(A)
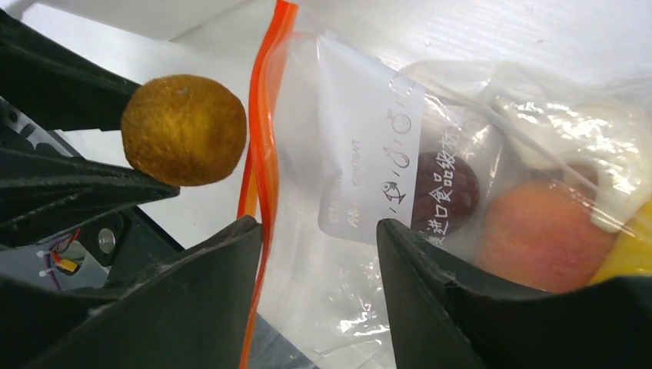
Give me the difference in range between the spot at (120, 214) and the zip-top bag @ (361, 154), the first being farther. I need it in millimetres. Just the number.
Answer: 226
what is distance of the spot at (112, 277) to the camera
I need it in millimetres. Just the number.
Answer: 396
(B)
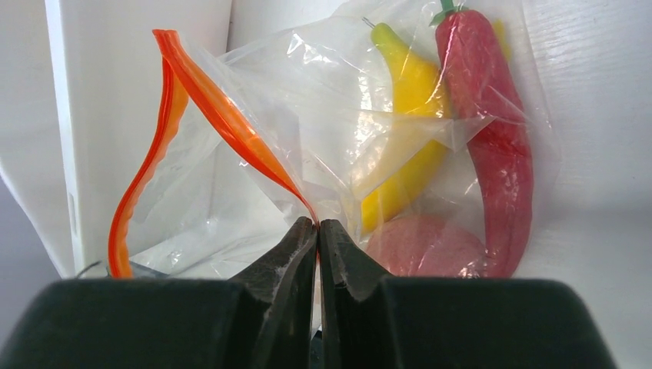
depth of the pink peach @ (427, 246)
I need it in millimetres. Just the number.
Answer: 205
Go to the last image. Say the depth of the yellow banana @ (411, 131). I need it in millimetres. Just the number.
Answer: 201
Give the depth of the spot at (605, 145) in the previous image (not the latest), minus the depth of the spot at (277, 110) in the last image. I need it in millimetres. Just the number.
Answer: -129
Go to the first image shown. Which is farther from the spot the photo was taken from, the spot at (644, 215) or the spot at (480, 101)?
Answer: spot at (480, 101)
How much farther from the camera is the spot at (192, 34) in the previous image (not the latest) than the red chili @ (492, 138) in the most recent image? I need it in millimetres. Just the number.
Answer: 157
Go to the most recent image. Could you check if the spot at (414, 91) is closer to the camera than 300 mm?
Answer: yes
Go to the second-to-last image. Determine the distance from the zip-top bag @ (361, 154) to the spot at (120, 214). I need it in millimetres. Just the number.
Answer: 344
